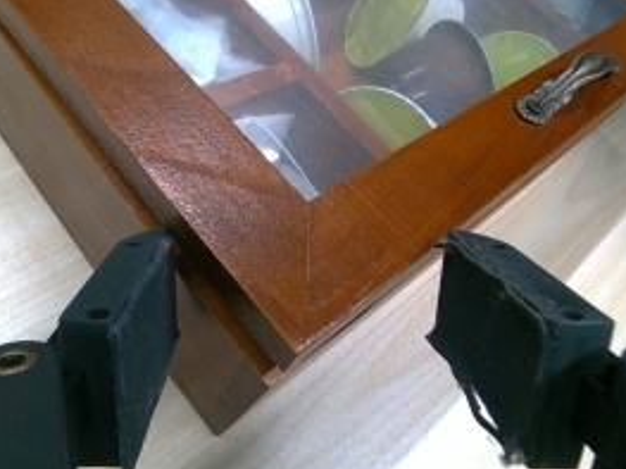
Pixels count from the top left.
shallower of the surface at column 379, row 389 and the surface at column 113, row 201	the surface at column 113, row 201
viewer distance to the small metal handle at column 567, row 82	0.149m
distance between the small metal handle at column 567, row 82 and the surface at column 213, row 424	0.134m
